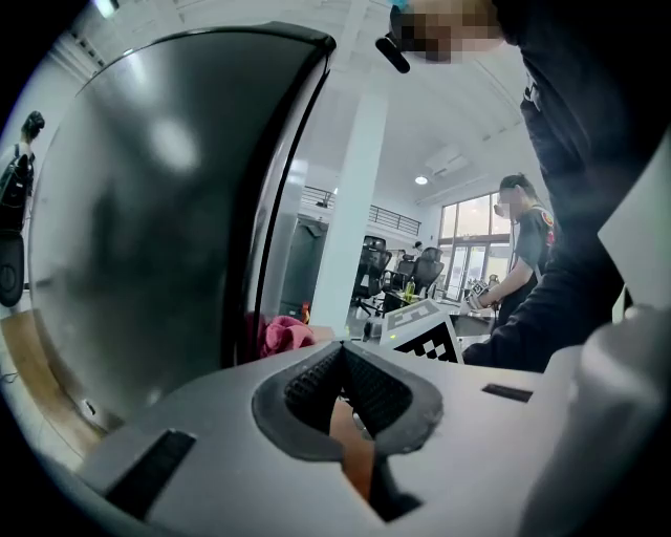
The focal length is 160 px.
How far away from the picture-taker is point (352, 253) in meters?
0.97

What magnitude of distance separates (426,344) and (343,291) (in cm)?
90.2

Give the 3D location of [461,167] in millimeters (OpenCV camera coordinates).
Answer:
(4463, -3543, 4369)

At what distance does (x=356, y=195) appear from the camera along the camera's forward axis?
944mm

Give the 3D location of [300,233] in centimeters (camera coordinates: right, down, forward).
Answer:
(-33.9, -26.9, 134.0)

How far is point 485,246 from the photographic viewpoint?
4.27m

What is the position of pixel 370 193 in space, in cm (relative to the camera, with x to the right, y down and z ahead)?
(20.1, -45.7, 96.1)

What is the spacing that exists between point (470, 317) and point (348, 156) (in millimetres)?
1338

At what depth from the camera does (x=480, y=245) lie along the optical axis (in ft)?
14.67

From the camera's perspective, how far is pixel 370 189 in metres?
0.96

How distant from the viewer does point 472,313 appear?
0.87 meters

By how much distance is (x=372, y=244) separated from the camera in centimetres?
207.2

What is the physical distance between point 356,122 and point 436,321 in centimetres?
133.6

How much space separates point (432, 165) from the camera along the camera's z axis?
4758 mm

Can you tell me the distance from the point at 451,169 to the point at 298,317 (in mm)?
6836

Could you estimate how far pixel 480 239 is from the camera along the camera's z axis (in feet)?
14.66

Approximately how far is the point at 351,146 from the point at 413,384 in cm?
120.3

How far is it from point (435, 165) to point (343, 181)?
6.00 metres
